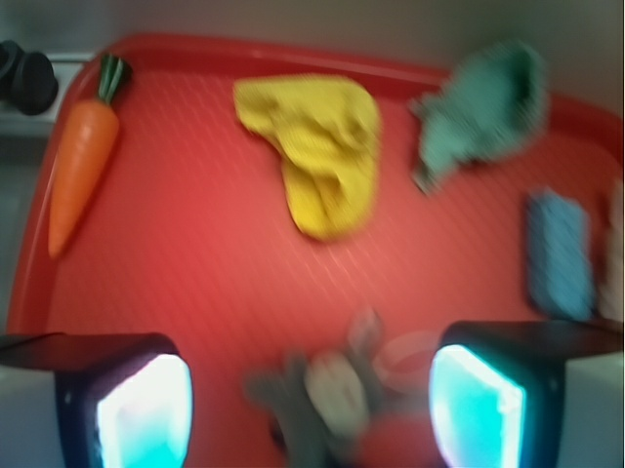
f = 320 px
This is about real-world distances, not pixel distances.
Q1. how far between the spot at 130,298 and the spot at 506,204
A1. 24.0cm

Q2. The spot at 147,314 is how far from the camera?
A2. 18.5cm

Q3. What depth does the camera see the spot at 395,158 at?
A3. 20.4cm

